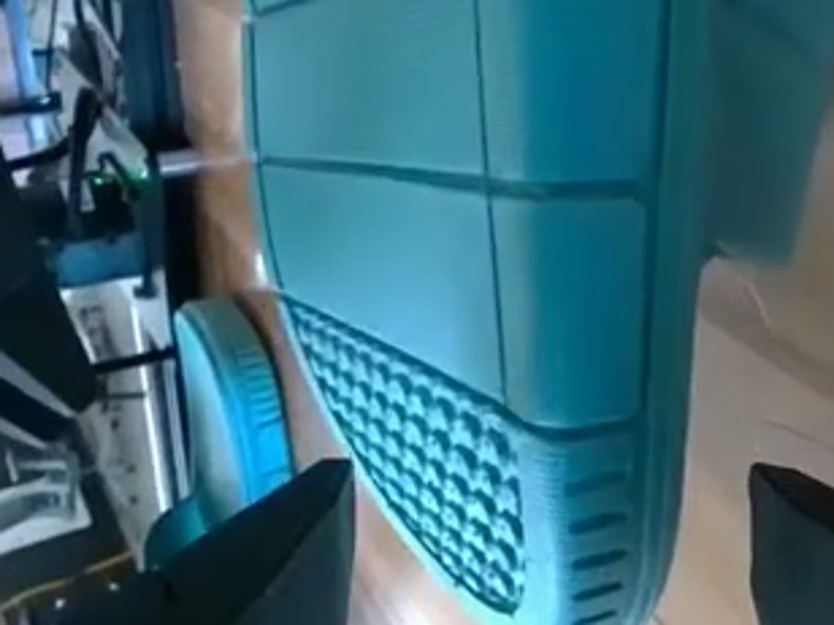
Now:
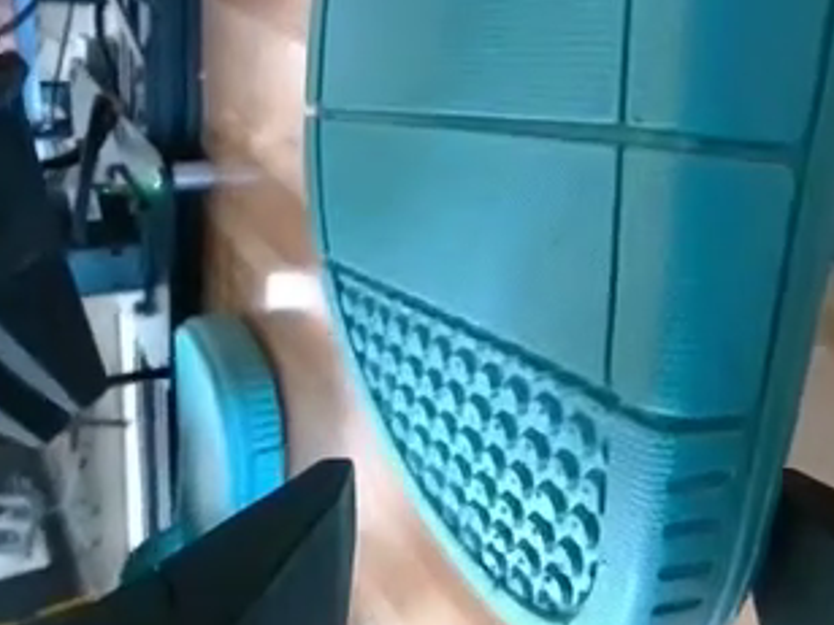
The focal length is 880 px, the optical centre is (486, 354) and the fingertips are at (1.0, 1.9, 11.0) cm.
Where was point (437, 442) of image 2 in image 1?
[391, 457]
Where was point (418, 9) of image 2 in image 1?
[325, 66]
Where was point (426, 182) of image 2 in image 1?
[348, 220]
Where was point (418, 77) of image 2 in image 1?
[333, 128]
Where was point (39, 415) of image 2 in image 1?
[41, 421]
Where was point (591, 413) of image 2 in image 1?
[499, 428]
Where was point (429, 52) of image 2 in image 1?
[339, 106]
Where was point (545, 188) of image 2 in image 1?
[438, 227]
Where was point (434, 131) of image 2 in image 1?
[348, 175]
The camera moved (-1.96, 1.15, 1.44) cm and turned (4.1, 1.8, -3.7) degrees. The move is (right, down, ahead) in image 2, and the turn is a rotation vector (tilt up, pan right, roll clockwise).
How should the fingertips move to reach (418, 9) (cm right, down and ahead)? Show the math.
Match in image 1: (325, 66)
Lens distortion: small
With the camera's turn undone = (325, 66) rotated by (-4.1, -1.8, 3.7) degrees = (317, 122)
Parallax in y = 122 - 9 = 113 px
Pixels from centre = 122 - 354 = -232 px
Depth = (focal length · move down - pixels from centre · move ahead) / parallax = (880 · 1.15 - (-232) · 1.44) / 113 = (1012 - (-334.08)) / 113 = 1346.08 / 113 = 11.9 cm
Right of the camera = (x - centre x) · depth / focal length = (418 - 486) · 11.9 / 880 = -0.9 cm
Down from the camera = (y - centre y) · depth / focal length = (9 - 354) · 11.9 / 880 = -4.7 cm
Offset = (right, down, depth) - fingertips = (-0.9, -4.7, 11.9) - (1.0, 1.9, 11.0) = (-1.9, -6.6, 0.9) cm
Is that point where the fingertips would close? no
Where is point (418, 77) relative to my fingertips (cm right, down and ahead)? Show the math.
Match in image 1: (333, 128)
Lens distortion: small
With the camera's turn undone = (333, 128) rotated by (-4.1, -1.8, 3.7) degrees = (320, 183)
Parallax in y = 183 - 77 = 106 px
Pixels from centre = 183 - 354 = -171 px
Depth = (focal length · move down - pixels from centre · move ahead) / parallax = (880 · 1.15 - (-171) · 1.44) / 106 = (1012 - (-246.24)) / 106 = 1258.24 / 106 = 11.9 cm
Right of the camera = (x - centre x) · depth / focal length = (418 - 486) · 11.9 / 880 = -0.9 cm
Down from the camera = (y - centre y) · depth / focal length = (77 - 354) · 11.9 / 880 = -3.7 cm
Offset = (right, down, depth) - fingertips = (-0.9, -3.7, 11.9) - (1.0, 1.9, 11.0) = (-1.9, -5.6, 0.9) cm
Is that point where the fingertips would close? no
